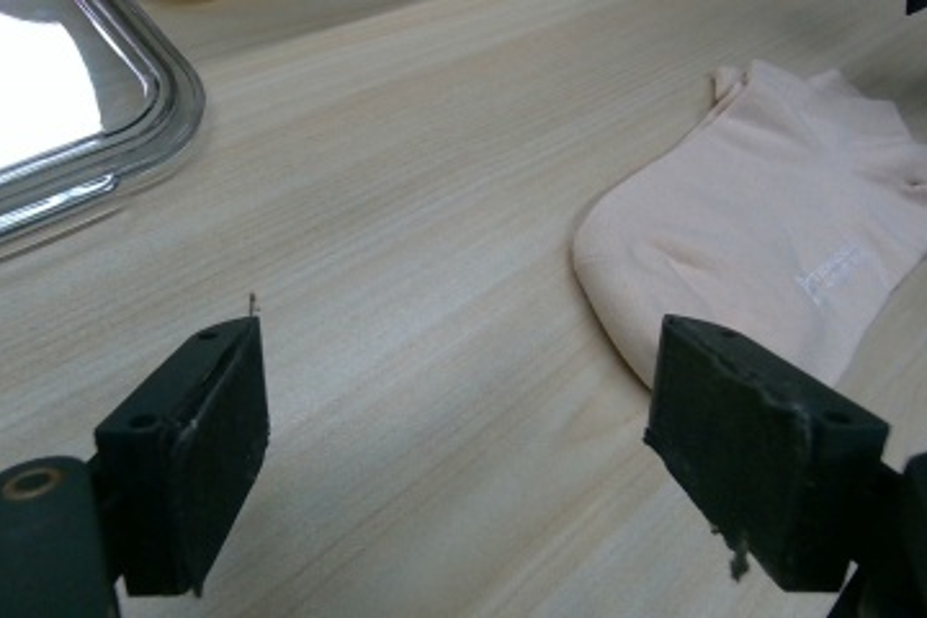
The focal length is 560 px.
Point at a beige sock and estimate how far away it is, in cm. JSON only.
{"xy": [760, 238], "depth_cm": 18.9}
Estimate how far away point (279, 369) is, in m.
0.13
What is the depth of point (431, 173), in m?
0.17
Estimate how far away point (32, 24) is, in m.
0.17
